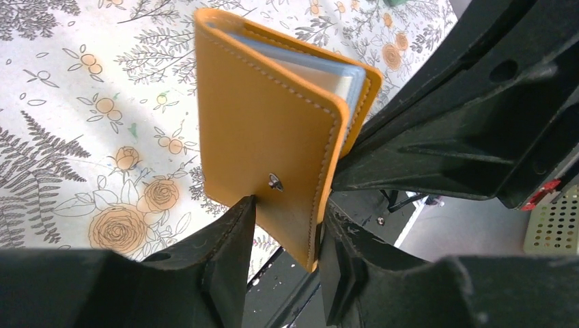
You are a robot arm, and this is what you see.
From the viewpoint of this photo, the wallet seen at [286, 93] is 9.6 cm away.
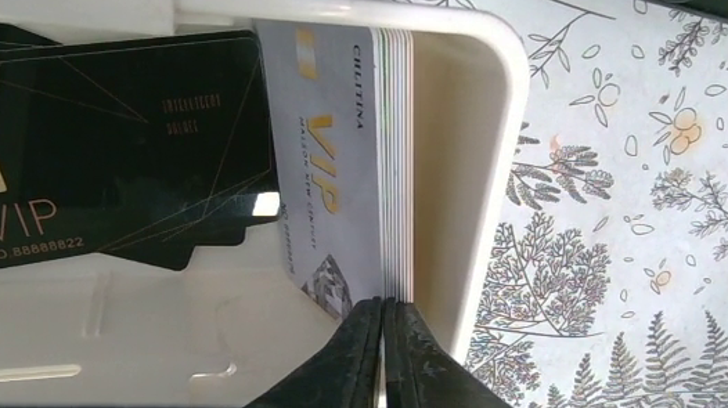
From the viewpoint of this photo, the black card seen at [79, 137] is 15.2 cm away.
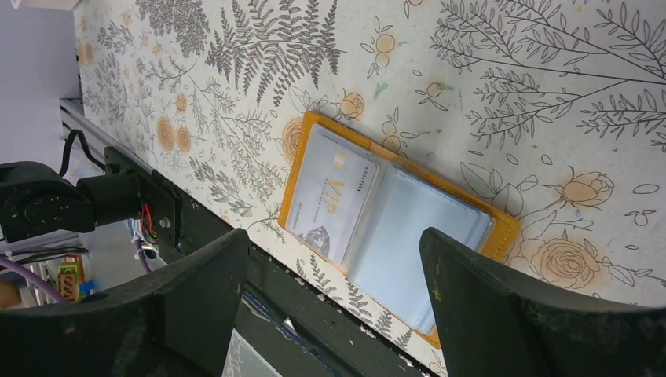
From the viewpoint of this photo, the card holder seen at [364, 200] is 22.5 cm away.
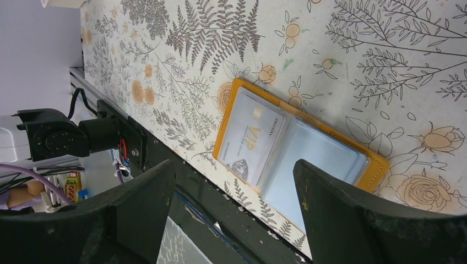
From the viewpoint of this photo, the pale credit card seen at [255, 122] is 23.3 cm away.
